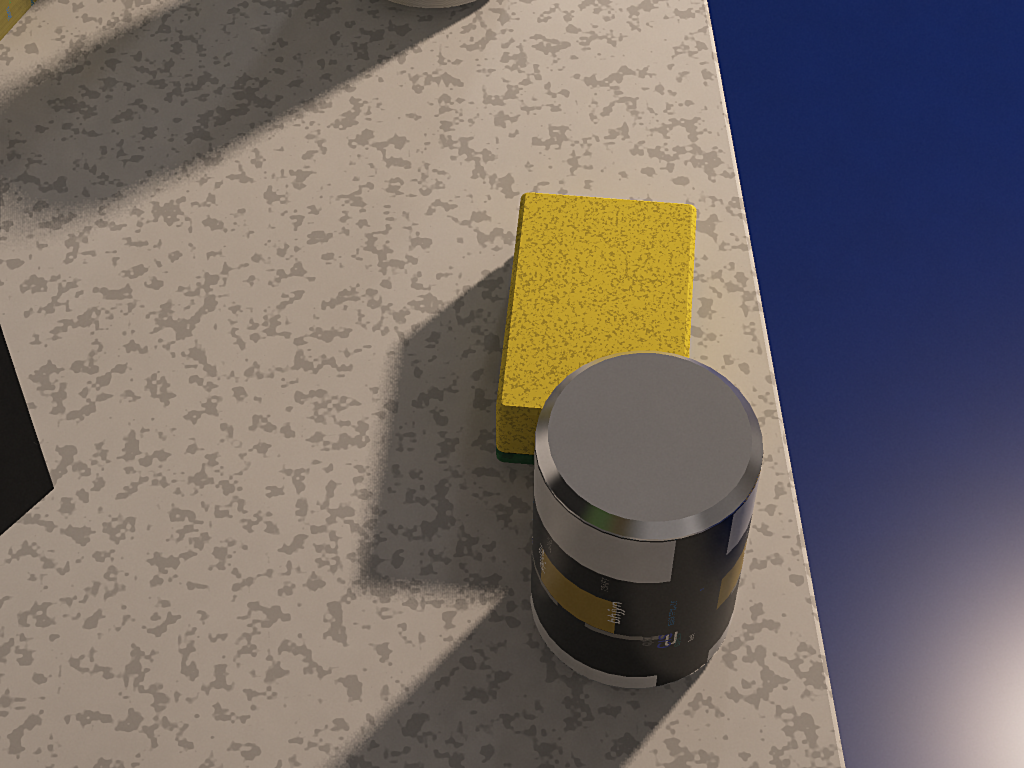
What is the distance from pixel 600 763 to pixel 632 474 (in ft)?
0.395

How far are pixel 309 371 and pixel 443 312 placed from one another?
6.1 cm

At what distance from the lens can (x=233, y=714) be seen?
0.711 metres

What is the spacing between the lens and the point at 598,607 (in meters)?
0.672

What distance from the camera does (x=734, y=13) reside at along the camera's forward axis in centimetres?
219.8

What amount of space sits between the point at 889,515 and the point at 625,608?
3.920ft

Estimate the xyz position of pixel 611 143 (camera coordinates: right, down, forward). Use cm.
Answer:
(4.3, -10.4, 87.1)

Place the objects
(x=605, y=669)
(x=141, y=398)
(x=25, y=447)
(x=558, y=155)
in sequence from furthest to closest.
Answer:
(x=558, y=155) > (x=141, y=398) > (x=605, y=669) > (x=25, y=447)

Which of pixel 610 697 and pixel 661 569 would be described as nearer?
pixel 661 569

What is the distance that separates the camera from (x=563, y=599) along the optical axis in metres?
0.684

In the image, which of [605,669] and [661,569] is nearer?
[661,569]

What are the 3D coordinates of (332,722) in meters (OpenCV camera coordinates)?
(-0.063, 0.119, 0.710)

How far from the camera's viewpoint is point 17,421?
625 millimetres

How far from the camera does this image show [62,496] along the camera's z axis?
2.507 ft

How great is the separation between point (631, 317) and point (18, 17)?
335mm

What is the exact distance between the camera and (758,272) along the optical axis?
6.516 ft

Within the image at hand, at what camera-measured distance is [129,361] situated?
0.801m
